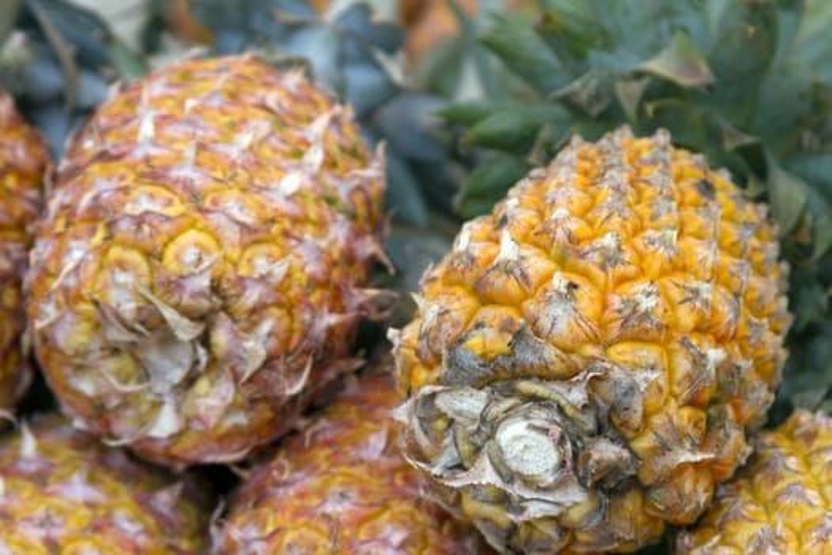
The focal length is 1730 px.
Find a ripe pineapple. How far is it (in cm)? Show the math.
Location: (205, 259)
Edge pixels: (132, 446), (281, 72)
Span in pixels = sqrt((281 - 132)**2 + (446 - 72)**2) = 403 px
True span ~ 13.5 cm
Depth = focal length * true span / span in pixels = 1730 * 13.5 / 403 = 58.0 cm
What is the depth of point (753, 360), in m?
0.549
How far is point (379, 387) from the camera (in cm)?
63.2
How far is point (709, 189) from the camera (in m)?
0.576
